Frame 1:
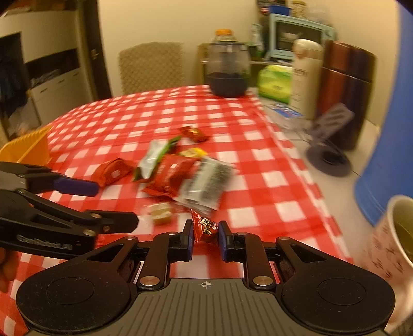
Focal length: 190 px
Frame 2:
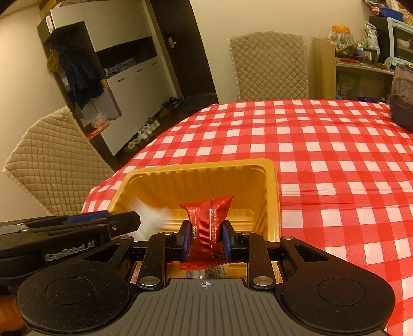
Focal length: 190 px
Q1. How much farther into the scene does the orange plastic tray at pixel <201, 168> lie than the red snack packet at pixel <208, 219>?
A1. Compared with the red snack packet at pixel <208, 219>, the orange plastic tray at pixel <201, 168> is farther from the lens by 11.0cm.

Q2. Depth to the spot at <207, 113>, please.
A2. From where the picture was taken, the spot at <207, 113> is about 54.0cm away.

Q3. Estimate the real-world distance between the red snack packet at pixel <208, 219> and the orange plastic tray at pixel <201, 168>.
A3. The vector from the red snack packet at pixel <208, 219> to the orange plastic tray at pixel <201, 168> has a length of 11.8cm.

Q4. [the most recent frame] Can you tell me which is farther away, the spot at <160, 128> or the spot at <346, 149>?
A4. In terms of distance to the camera, between the spot at <160, 128> and the spot at <346, 149> the larger belongs to the spot at <160, 128>.

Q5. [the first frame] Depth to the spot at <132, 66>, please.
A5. The spot at <132, 66> sits 101.8cm from the camera.

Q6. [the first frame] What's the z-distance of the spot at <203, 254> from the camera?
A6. The depth at the spot at <203, 254> is 17.0cm.

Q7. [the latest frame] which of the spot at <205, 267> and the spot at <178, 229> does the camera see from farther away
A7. Of the pair the spot at <205, 267> and the spot at <178, 229>, the one farther out is the spot at <178, 229>.

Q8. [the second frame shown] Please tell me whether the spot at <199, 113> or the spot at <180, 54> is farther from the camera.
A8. Between the spot at <199, 113> and the spot at <180, 54>, the more distant from the lens is the spot at <180, 54>.

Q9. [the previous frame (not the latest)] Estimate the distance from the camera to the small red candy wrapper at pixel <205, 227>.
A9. The photo places the small red candy wrapper at pixel <205, 227> at a depth of 13.3cm.

